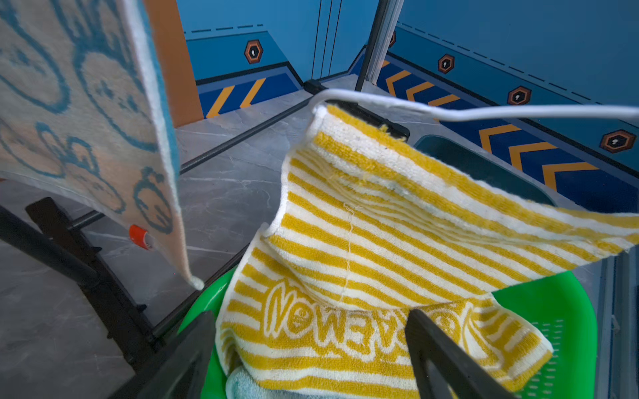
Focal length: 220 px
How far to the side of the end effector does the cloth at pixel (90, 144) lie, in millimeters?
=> 126 millimeters left
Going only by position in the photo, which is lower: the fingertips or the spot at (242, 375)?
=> the spot at (242, 375)
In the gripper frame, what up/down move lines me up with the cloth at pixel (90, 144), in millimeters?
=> 55 millimeters up
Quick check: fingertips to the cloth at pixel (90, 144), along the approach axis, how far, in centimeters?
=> 6.3 centimeters
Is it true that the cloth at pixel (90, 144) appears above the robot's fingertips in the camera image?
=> yes
